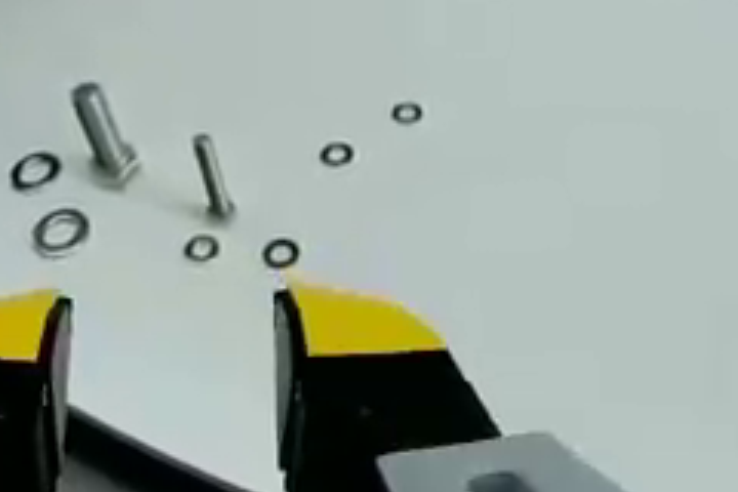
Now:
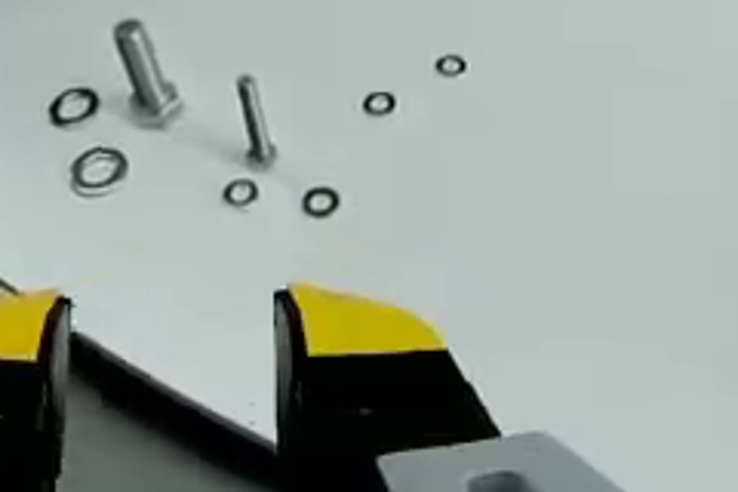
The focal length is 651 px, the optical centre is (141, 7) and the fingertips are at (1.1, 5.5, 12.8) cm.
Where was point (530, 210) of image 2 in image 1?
[493, 247]
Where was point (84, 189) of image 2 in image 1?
[47, 250]
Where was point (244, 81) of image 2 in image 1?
[200, 139]
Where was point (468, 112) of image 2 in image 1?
[428, 156]
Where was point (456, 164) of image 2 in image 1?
[417, 207]
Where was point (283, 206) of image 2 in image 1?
[244, 259]
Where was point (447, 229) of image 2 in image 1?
[411, 271]
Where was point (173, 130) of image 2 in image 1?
[133, 190]
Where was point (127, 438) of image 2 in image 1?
out of view
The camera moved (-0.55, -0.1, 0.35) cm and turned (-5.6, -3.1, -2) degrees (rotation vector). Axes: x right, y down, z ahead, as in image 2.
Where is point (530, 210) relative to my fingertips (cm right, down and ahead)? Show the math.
Match in image 1: (493, 247)
Lens distortion: too large to triangulate
Estimated depth ≈ 26.5 cm
Right of the camera ≈ 19.0 cm
Down from the camera ≈ 9.9 cm
Offset = (right, down, depth) - fingertips = (19.0, 9.9, 26.5) - (1.1, 5.5, 12.8) = (17.9, 4.4, 13.7) cm
If I closed now, would that point be between the fingertips? no
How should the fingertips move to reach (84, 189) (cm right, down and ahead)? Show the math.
Match in image 1: (47, 250)
Lens distortion: too large to triangulate
Estimated depth ≈ 36.5 cm
Right of the camera ≈ -3.3 cm
Down from the camera ≈ 10.5 cm
Offset = (right, down, depth) - fingertips = (-3.3, 10.5, 36.5) - (1.1, 5.5, 12.8) = (-4.4, 5.0, 23.7) cm
If I closed now, would that point be between the fingertips? no
